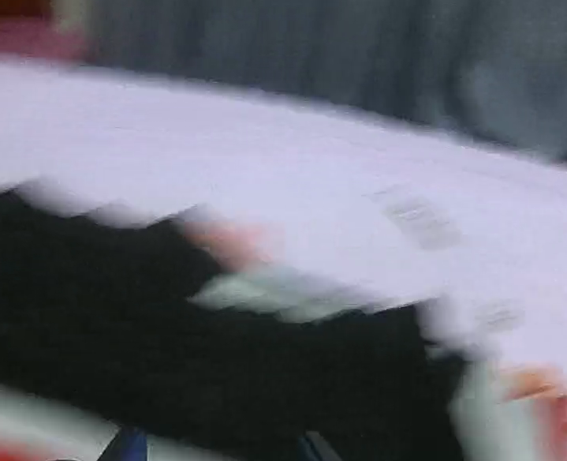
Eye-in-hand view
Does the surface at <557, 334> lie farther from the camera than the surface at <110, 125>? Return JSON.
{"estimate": false}

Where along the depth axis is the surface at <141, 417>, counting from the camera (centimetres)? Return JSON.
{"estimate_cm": 18}

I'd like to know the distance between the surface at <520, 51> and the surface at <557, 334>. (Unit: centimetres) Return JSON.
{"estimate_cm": 111}

